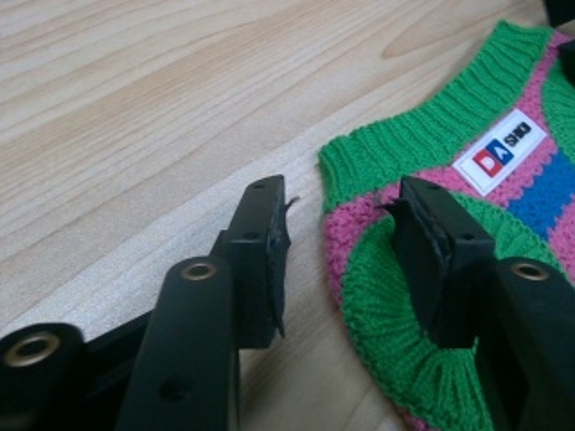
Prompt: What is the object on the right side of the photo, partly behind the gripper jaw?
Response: A knitted garment

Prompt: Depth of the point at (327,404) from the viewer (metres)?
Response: About 0.094 m

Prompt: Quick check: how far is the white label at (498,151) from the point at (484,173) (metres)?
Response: About 0.015 m

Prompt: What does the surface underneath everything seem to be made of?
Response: Wood or wood-effect laminate

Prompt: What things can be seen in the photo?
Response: A colourful knitted garment with a label, a pale wood-grain surface and the black jaws of a gripper.

